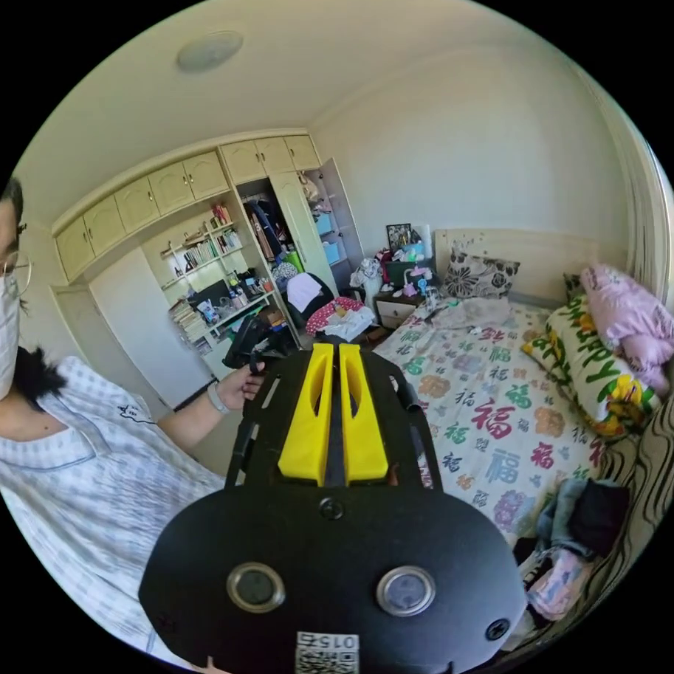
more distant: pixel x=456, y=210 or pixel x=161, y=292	pixel x=161, y=292
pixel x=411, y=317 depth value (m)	1.7
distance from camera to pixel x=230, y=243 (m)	2.4
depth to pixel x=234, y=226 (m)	2.3
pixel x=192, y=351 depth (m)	2.4
